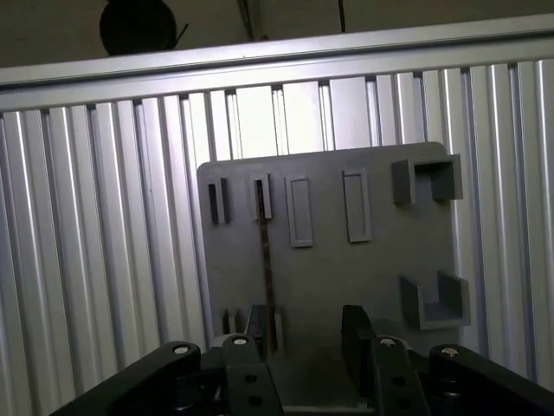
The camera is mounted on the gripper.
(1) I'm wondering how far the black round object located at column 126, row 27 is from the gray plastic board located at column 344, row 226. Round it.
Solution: 45 in
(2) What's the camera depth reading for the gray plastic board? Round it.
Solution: 11 in
